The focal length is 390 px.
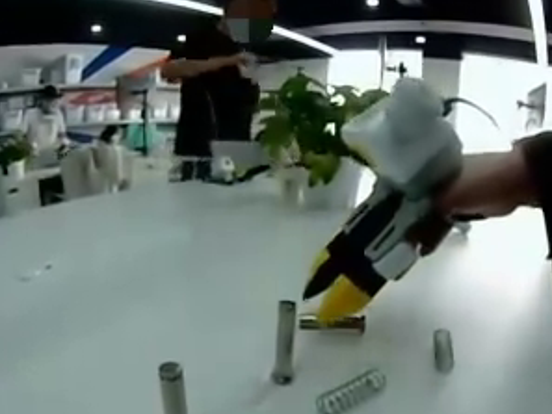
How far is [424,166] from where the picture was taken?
270 mm

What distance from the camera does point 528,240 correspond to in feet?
2.694

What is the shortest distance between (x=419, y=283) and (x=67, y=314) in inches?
15.96

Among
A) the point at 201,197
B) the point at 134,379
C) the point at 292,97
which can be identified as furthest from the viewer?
the point at 201,197

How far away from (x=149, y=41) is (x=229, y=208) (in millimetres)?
4855

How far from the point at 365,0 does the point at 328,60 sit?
1.417 m

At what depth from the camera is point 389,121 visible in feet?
0.884

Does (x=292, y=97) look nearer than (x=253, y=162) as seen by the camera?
Yes

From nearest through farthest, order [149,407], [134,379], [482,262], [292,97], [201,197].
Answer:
1. [149,407]
2. [134,379]
3. [482,262]
4. [292,97]
5. [201,197]

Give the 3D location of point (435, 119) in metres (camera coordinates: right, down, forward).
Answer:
(0.110, -0.067, 0.260)

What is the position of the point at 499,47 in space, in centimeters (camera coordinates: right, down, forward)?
(298.7, -248.6, 463.5)

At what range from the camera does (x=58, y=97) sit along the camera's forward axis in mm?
4283

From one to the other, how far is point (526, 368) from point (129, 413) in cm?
31.5

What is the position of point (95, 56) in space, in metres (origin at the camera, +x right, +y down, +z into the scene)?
(-2.317, -2.117, 4.563)

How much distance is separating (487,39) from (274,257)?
5723 millimetres

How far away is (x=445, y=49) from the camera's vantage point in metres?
5.135

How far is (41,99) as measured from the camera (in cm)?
417.4

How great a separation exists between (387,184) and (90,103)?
16.457 feet

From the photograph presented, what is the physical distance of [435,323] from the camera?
348 millimetres

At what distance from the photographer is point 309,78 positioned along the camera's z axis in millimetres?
948

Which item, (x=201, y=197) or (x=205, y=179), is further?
(x=205, y=179)

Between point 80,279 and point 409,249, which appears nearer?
point 409,249

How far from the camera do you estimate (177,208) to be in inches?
35.47
